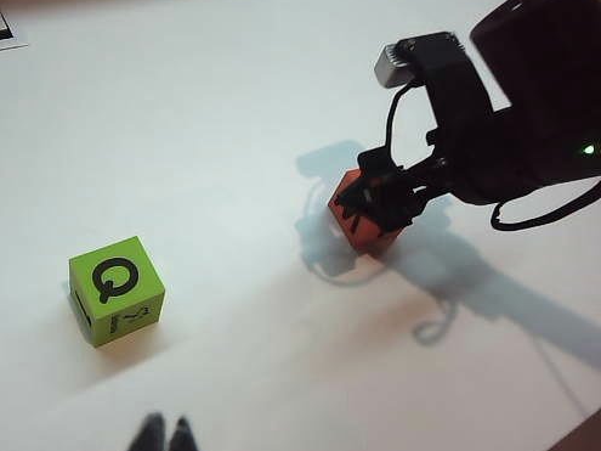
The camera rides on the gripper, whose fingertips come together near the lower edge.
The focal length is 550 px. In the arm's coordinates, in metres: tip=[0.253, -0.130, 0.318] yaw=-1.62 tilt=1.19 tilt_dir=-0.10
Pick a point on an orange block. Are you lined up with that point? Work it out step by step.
Orange block: pixel (358, 218)
Spot straight below the gripper: below the image
Error right in the image ≈ 0.160 m
Error up in the image ≈ 0.274 m
Image right, in the arm's axes = (cos(yaw), sin(yaw)) = (cos(-1.62), sin(-1.62)) = (-0.049, -0.999)
Image up, in the arm's axes = (-sin(yaw), cos(yaw)) = (0.999, -0.049)
Move = error right × image right + error up × image up = 0.160 × (-0.049, -0.999) + 0.274 × (0.999, -0.049) = (0.266, -0.173) m
Goal = tip + move = (0.253, -0.130) + (0.266, -0.173) = (0.519, -0.303) m
Distance to move = √(0.266² + (-0.173)²) = 0.317 m
Lined up (within 0.02 m)? 0.317 ≥ 0.02, so no
